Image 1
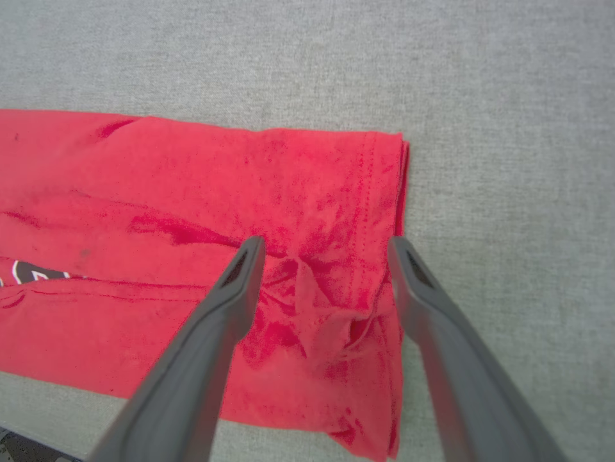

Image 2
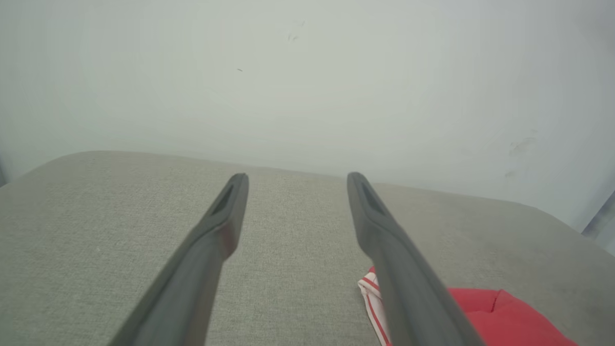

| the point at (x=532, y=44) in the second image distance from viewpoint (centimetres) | 60.8 |
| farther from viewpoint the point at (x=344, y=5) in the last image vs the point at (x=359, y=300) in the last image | point at (x=344, y=5) in the last image |
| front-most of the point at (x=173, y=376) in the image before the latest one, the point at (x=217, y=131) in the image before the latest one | point at (x=173, y=376) in the image before the latest one |
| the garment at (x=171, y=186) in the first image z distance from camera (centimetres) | 15.6 |
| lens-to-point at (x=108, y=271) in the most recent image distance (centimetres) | 23.4 |
